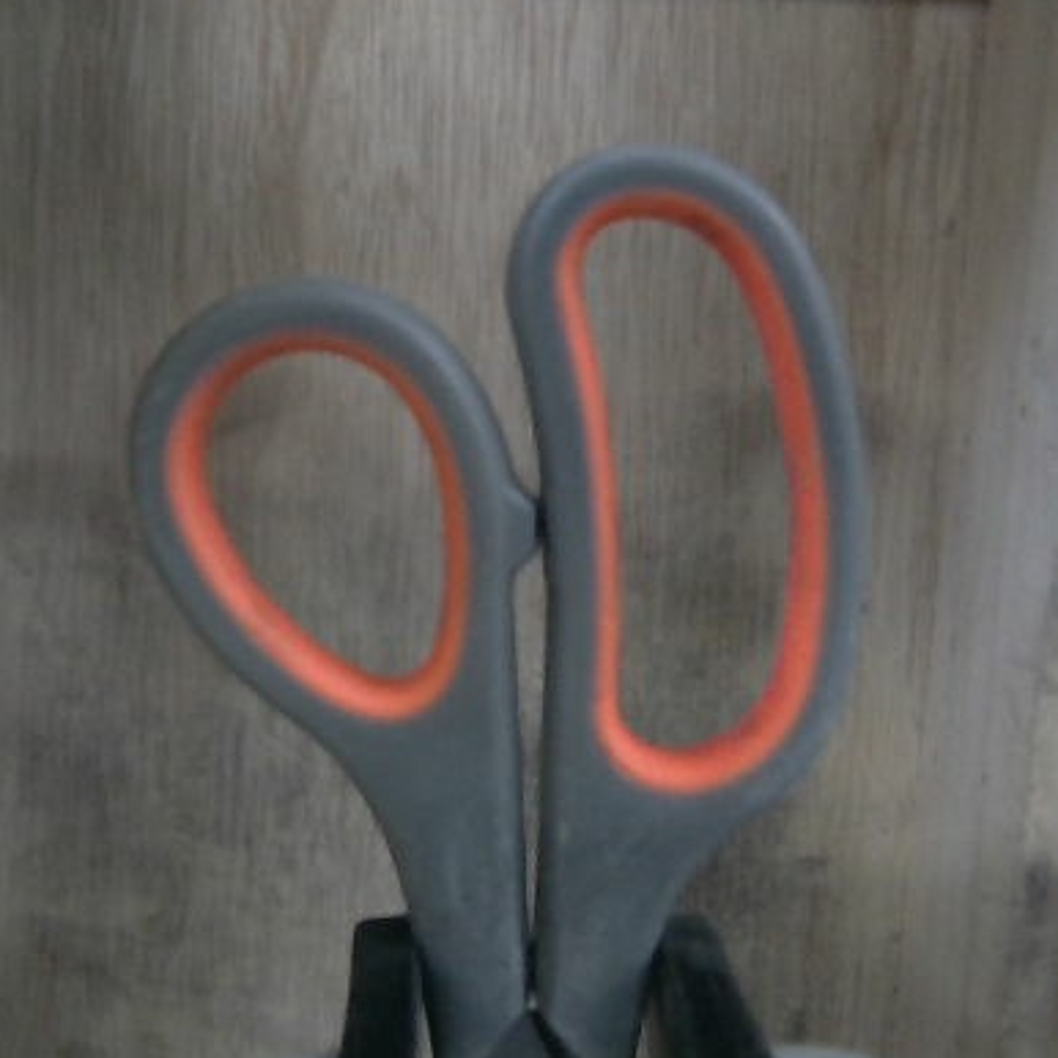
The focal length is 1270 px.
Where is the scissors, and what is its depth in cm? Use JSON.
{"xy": [533, 1037], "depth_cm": 14.6}
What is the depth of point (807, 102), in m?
0.193
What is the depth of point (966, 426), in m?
0.195
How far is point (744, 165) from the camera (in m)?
0.194
